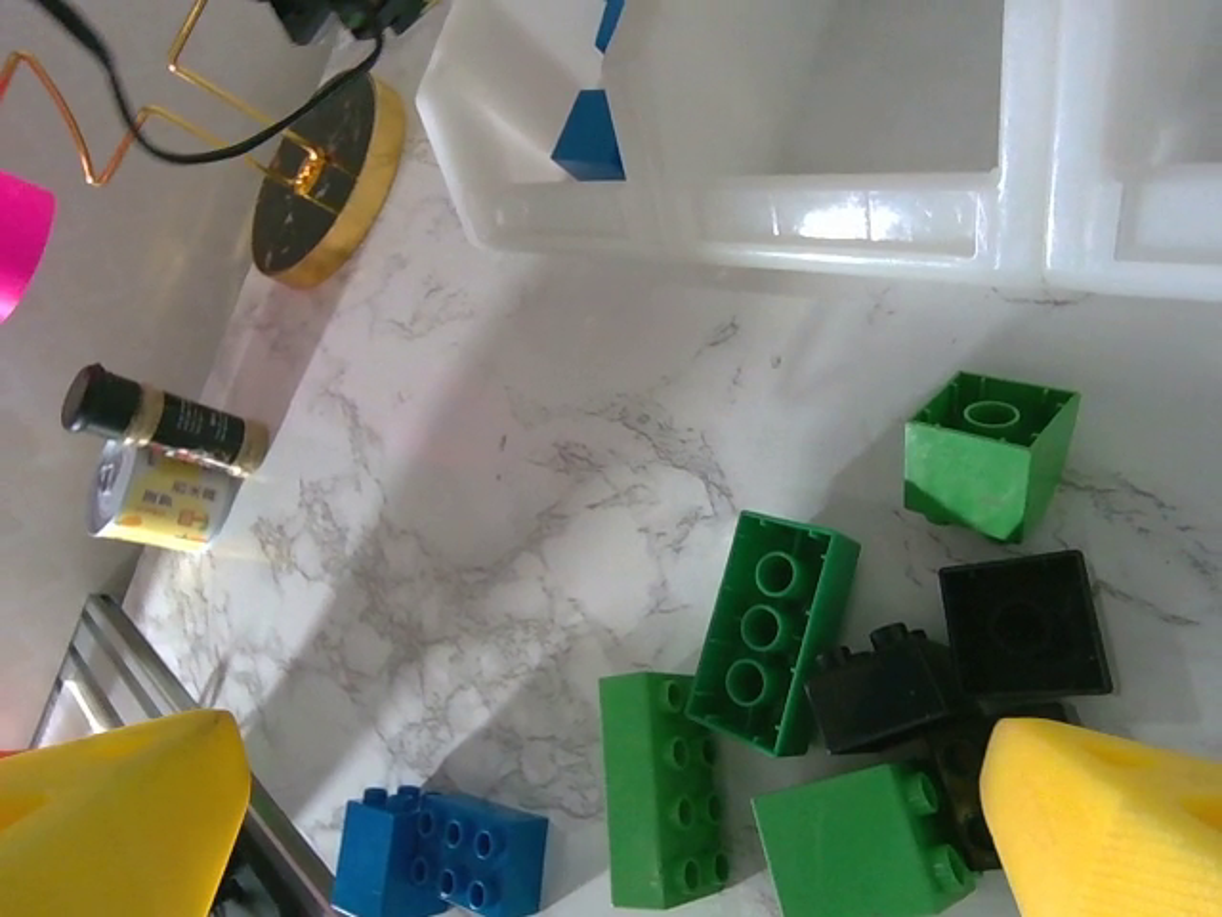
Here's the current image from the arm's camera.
For the black brick at (883, 690) and the little bottle at (176, 419), which is farther from the camera?
the little bottle
teleop here, will the square green brick at (991, 449) fit between the pads at 30 mm open? Yes or no?
no
the square green brick at (991, 449) vs the long green brick at (774, 633), which is further away
the long green brick
